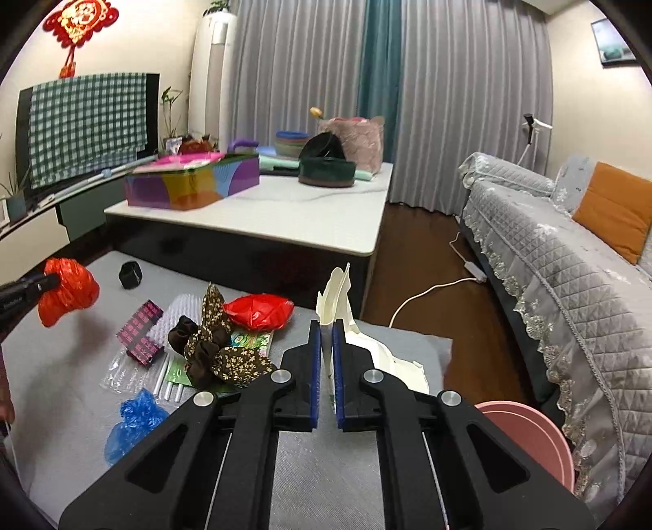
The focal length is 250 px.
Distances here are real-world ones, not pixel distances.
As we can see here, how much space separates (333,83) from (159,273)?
2.043 metres

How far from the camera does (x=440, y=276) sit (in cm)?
106.7

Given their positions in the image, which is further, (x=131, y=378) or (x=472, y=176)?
(x=472, y=176)

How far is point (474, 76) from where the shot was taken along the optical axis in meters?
1.317

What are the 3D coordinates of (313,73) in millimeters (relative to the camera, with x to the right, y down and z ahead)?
(-100, -1658, 1660)

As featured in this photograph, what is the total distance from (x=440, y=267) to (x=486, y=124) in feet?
4.743

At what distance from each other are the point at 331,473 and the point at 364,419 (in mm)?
163

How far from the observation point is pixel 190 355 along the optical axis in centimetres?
20.4

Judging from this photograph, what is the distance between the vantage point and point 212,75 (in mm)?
1423

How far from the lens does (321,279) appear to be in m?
0.316

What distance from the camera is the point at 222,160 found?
41.3cm

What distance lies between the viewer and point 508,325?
0.765 metres

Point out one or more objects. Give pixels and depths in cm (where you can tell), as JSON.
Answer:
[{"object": "black ring", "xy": [131, 275]}, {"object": "pink patterned box", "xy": [141, 332], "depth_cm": 23.1}, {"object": "red wrapper", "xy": [259, 312], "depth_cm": 27.8}, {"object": "grey sofa", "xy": [550, 261]}, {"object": "brown floral scrunchie", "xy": [212, 347], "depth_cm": 21.7}, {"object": "blue plastic scrap", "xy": [133, 424]}]

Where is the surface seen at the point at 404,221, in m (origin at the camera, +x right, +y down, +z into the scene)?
(0.565, -0.334, 1.707)

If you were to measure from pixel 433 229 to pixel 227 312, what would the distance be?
1.645 meters

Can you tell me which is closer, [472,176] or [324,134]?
[324,134]

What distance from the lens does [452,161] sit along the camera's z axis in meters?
1.747

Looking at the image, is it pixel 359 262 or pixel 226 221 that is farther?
pixel 226 221
